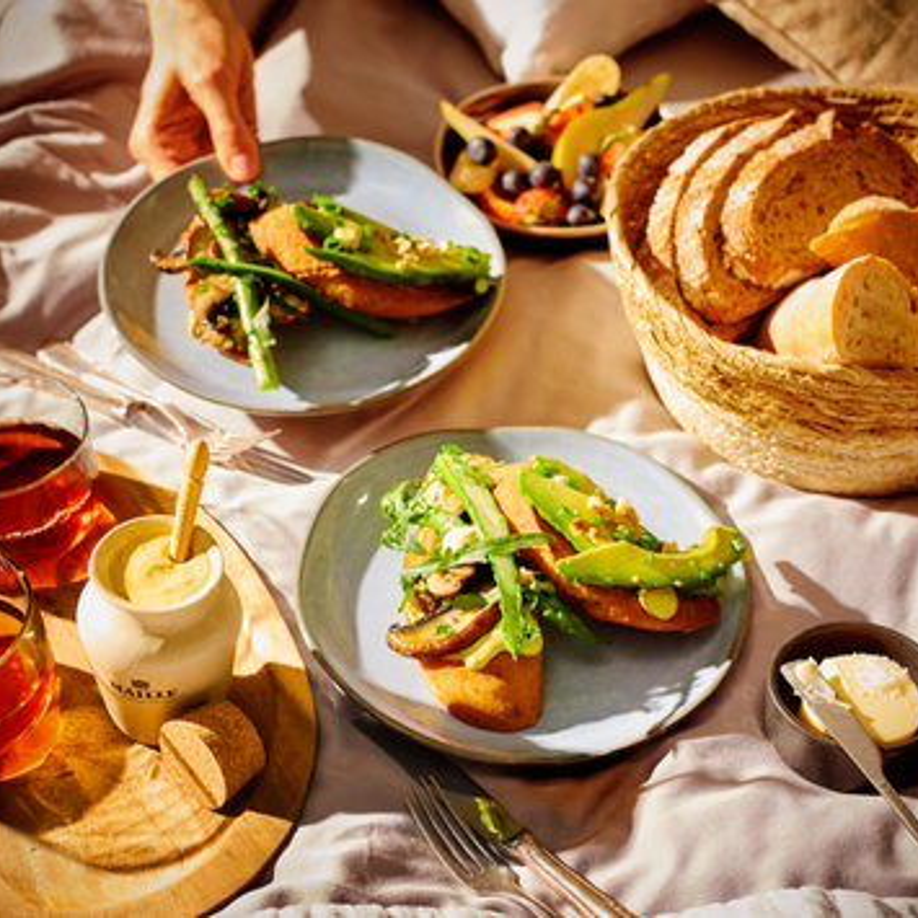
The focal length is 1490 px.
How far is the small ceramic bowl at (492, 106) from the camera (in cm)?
105.5
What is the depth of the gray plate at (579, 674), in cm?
71.1
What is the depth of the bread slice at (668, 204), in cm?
82.9
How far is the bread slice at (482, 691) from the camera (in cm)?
67.9
